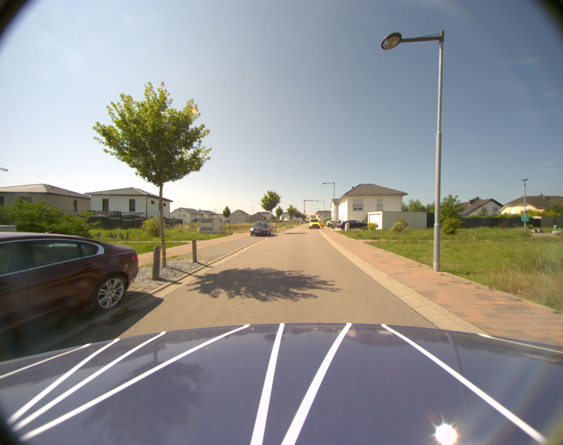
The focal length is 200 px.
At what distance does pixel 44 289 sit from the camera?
2.59 metres

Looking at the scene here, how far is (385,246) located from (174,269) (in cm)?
998

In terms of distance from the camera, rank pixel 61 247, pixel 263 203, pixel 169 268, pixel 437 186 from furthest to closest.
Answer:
pixel 263 203, pixel 169 268, pixel 437 186, pixel 61 247

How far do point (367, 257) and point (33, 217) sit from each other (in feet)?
42.7

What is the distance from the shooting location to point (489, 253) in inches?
323

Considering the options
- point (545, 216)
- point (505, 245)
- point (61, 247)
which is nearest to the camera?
point (61, 247)

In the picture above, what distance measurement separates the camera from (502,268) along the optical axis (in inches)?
221

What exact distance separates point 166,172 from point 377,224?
23.1 m

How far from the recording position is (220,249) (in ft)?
37.5

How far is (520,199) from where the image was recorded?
49144 millimetres

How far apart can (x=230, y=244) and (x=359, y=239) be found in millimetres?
9627

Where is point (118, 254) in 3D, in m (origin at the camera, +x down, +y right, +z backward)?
(0.64, -3.52, -4.23)

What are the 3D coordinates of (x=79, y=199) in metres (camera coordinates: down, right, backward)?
(-4.89, -39.97, -38.98)

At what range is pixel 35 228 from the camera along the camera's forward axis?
22.9 ft

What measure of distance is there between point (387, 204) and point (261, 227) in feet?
80.0

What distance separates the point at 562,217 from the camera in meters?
31.6

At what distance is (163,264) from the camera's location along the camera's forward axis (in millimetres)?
6171

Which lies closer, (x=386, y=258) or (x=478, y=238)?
(x=386, y=258)

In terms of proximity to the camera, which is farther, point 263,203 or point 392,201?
point 392,201

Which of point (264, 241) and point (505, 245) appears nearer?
point (505, 245)

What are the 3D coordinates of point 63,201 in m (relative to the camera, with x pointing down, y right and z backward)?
(-4.28, -39.53, -35.73)

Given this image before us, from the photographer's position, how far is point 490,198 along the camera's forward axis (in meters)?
60.9

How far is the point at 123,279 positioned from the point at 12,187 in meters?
53.9
